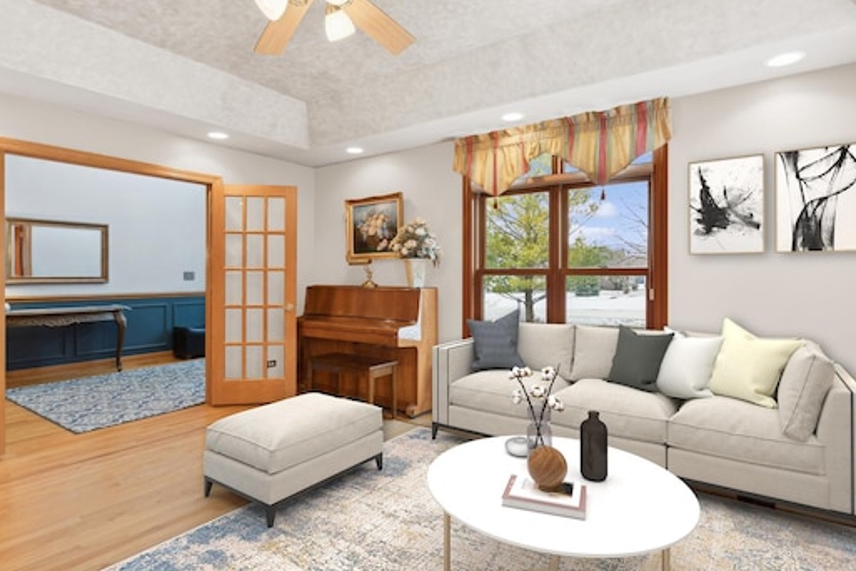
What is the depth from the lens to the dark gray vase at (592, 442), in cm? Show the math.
Edge pixels: (594, 410), (593, 482)
True size across the line of sight ≈ 29.3 cm
Apparent size = √((594 - 593)² + (482 - 410)²) = 72 px
Focal length ≈ 490 px
Depth = focal length · true size / apparent size = 490 · 29.3 / 72 = 199.4 cm
